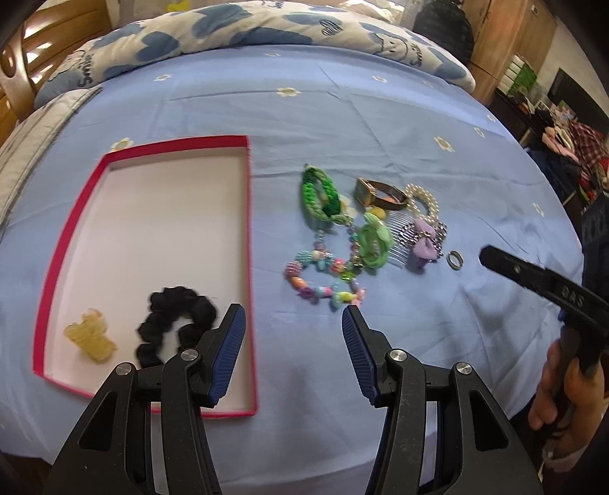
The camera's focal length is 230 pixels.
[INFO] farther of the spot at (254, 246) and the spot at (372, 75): The spot at (372, 75).
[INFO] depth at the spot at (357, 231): 23.1 cm.
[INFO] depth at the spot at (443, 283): 20.9 cm.
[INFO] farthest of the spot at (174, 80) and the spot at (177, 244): The spot at (174, 80).
